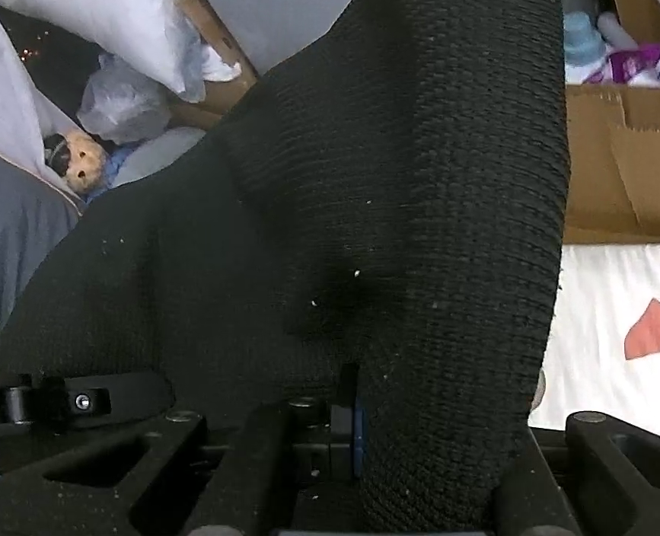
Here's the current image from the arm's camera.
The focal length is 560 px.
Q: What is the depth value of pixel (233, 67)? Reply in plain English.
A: Depth: 0.849 m.
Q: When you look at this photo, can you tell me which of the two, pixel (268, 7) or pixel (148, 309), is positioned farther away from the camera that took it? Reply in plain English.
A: Probably pixel (268, 7).
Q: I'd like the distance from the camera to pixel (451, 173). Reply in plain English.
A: Its depth is about 0.066 m.
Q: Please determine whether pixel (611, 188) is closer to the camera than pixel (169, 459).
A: no
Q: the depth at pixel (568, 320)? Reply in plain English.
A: It's 0.615 m away.
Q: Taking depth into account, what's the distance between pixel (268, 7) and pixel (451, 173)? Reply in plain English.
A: roughly 0.770 m
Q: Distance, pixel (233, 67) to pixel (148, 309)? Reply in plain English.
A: Straight line: 0.769 m.
